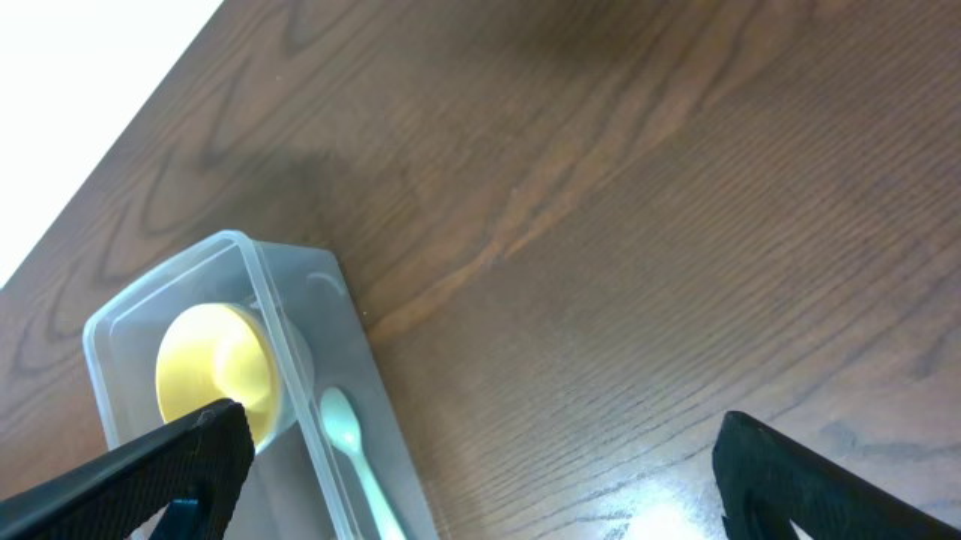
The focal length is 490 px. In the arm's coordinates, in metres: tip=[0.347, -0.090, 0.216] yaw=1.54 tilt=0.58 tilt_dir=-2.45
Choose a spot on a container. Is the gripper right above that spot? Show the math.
Container: at (275, 278)
Going straight down, the gripper lands at: (622, 324)
Gap right in the image ≈ -0.198 m
Gap up in the image ≈ 0.026 m
Image right, in the arm's axes = (cos(yaw), sin(yaw)) = (cos(1.54), sin(1.54)) = (0.031, 1.000)
Image up, in the arm's axes = (-sin(yaw), cos(yaw)) = (-1.000, 0.031)
Move = gap right × image right + gap up × image up = -0.198 × (0.031, 1.000) + 0.026 × (-1.000, 0.031) = (-0.032, -0.197) m
Target = tip + move = (0.347, -0.090) + (-0.032, -0.197) = (0.315, -0.287) m
Distance to move = √((-0.032)² + (-0.197)²) = 0.200 m
Lined up (within 0.02 m)? 0.200 ≥ 0.02, so no
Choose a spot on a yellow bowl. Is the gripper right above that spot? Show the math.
Yellow bowl: at (215, 357)
Going straight down, the gripper lands at: (622, 324)
Gap right in the image ≈ -0.282 m
Gap up in the image ≈ -0.035 m
Image right, in the arm's axes = (cos(yaw), sin(yaw)) = (cos(1.54), sin(1.54)) = (0.031, 1.000)
Image up, in the arm's axes = (-sin(yaw), cos(yaw)) = (-1.000, 0.031)
Move = gap right × image right + gap up × image up = -0.282 × (0.031, 1.000) + (-0.035) × (-1.000, 0.031) = (0.026, -0.283) m
Target = tip + move = (0.347, -0.090) + (0.026, -0.283) = (0.373, -0.373) m
Distance to move = √(0.026² + (-0.283)²) = 0.284 m
Lined up (within 0.02 m)? 0.284 ≥ 0.02, so no
